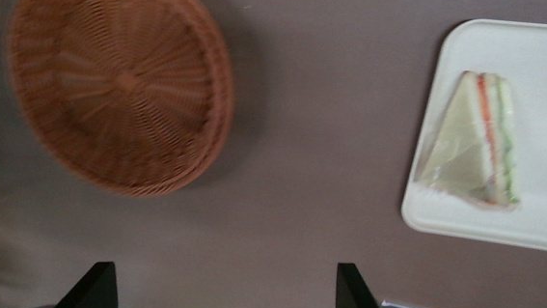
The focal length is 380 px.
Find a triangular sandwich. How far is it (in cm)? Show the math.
Pixel: (480, 139)
Opposite edges: (465, 198), (507, 83)
Span in pixels = sqrt((507 - 465)^2 + (198 - 83)^2) = 122 px
True span: about 14.5 cm
Distance from the camera = focal length * true span / span in pixels = 380 * 14.5 / 122 = 45.2 cm
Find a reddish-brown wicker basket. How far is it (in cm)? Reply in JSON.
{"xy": [120, 71], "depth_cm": 48.1}
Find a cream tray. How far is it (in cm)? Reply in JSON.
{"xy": [535, 66], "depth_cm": 40.1}
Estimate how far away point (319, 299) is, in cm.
57.4
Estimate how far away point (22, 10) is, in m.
0.435
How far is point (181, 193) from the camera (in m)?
0.547
